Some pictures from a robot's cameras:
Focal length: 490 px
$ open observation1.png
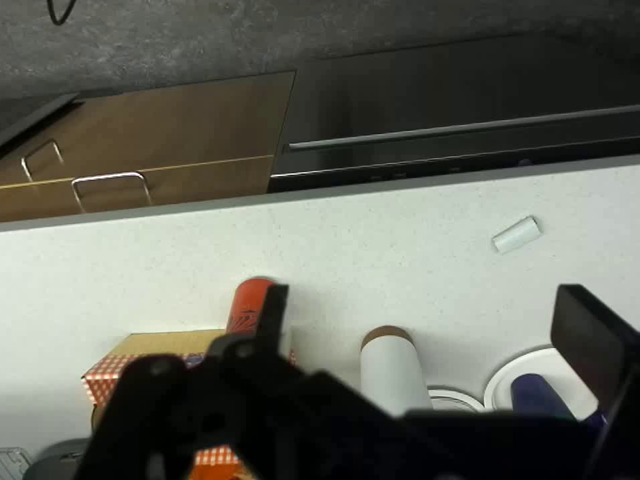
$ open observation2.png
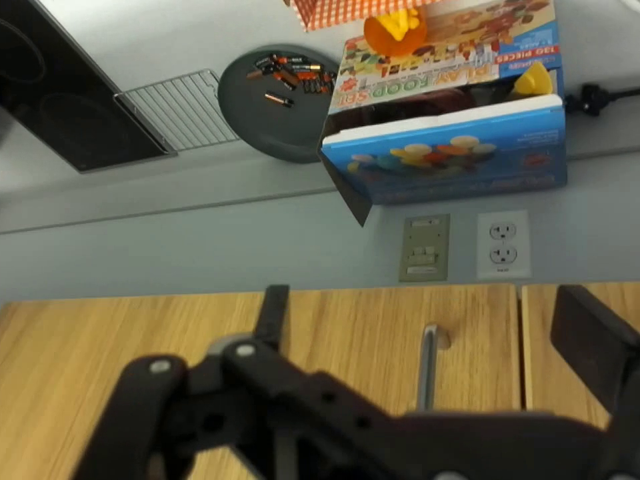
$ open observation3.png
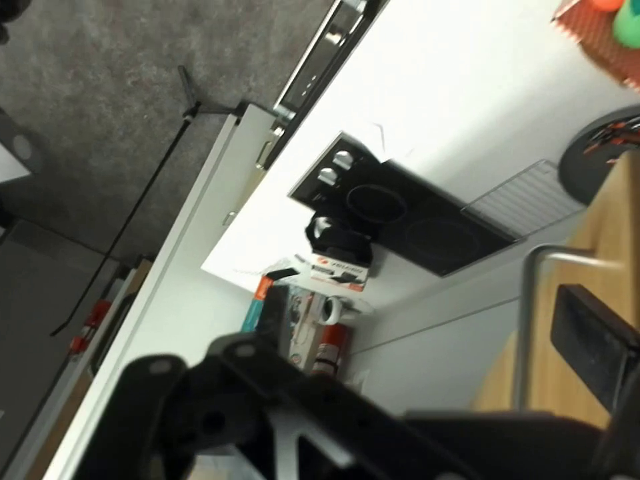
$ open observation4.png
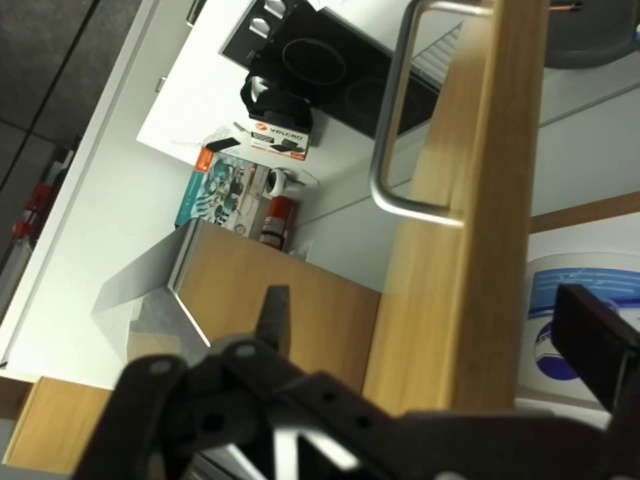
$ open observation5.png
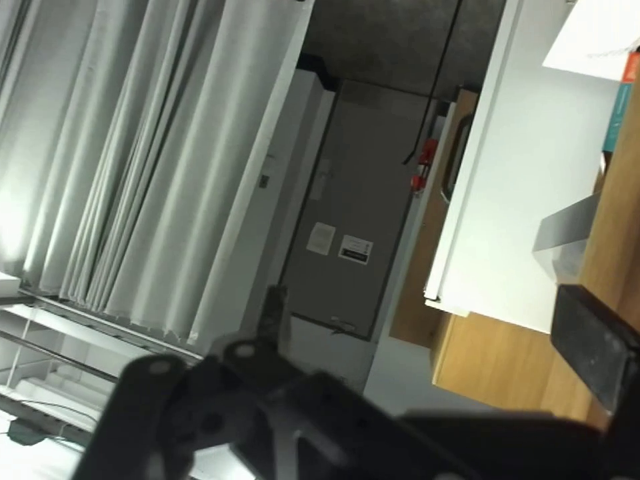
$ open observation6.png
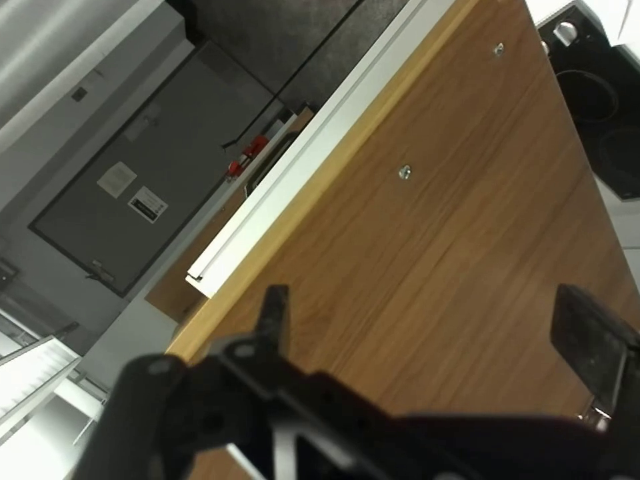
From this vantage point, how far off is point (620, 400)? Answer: 9.1 cm.
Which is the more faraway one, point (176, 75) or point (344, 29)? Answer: Point (176, 75).
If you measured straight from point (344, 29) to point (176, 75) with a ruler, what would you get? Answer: 204.5 cm.
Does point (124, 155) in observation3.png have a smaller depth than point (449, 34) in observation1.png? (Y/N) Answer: N.
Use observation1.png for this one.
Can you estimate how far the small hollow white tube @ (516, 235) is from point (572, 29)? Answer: 97.2 cm.
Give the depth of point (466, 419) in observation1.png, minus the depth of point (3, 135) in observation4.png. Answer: -418.4 cm.
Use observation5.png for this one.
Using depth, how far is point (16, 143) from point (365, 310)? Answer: 313.1 cm.
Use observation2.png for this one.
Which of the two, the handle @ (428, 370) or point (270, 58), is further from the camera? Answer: Point (270, 58).
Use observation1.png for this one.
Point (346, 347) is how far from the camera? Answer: 70.5 cm.
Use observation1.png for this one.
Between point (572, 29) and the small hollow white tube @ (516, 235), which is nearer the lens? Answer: The small hollow white tube @ (516, 235).
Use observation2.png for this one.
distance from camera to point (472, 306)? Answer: 26.3 cm.
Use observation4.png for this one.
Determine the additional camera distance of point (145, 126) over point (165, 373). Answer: 153.9 cm.
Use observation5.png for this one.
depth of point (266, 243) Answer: 451.5 cm.
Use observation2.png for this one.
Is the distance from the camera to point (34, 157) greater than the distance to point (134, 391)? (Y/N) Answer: Y.
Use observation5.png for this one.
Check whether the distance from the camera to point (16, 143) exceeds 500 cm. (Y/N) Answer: N.
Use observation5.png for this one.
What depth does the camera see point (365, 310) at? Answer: 466.2 cm.
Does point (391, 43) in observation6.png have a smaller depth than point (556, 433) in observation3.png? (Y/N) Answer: N.
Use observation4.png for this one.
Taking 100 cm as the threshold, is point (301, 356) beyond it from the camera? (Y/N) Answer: N.
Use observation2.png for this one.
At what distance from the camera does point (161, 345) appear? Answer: 34.5 cm.
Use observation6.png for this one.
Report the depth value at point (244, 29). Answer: 421.4 cm.
